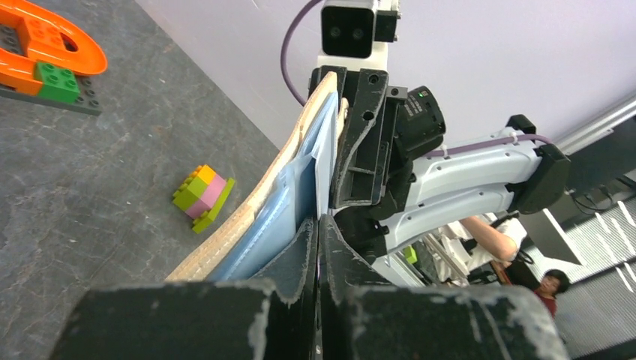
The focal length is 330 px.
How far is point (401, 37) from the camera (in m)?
0.640
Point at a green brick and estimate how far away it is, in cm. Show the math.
Location: (60, 90)
Endpoints: (53, 99), (60, 67)
Apparent span = sqrt((60 - 53)^2 + (99 - 67)^2) = 33 px
Physical span: about 3.5 cm
Distance = focal length * physical span / apparent span = 330 * 3.5 / 33 = 35.0 cm
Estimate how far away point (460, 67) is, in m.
0.658
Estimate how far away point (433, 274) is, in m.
1.033
